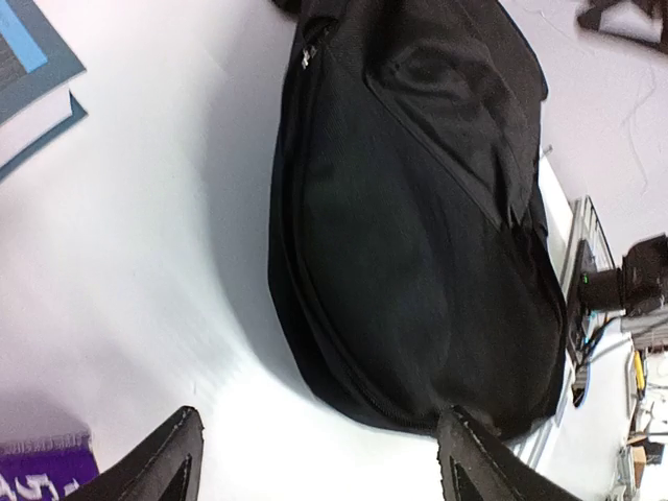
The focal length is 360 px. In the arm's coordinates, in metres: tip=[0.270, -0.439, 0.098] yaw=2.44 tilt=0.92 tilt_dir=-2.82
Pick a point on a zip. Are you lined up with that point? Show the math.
Zip: pixel (313, 313)
Spot straight below the gripper: (226, 390)
Offset right in the image ≈ 0.019 m
Offset up in the image ≈ 0.037 m
Image right, in the arm's axes = (cos(yaw), sin(yaw)) = (cos(2.44), sin(2.44)) = (-0.764, 0.645)
Image up, in the arm's axes = (-sin(yaw), cos(yaw)) = (-0.645, -0.764)
Move = offset right · image right + offset up · image up = 0.019 · (-0.764, 0.645) + 0.037 · (-0.645, -0.764) = (-0.038, -0.016) m
Goal = tip + move = (0.270, -0.439) + (-0.038, -0.016) = (0.232, -0.455) m
Distance to move = √((-0.038)² + (-0.016)²) = 0.041 m
Lined up (within 0.02 m)? 0.041 ≥ 0.02, so no
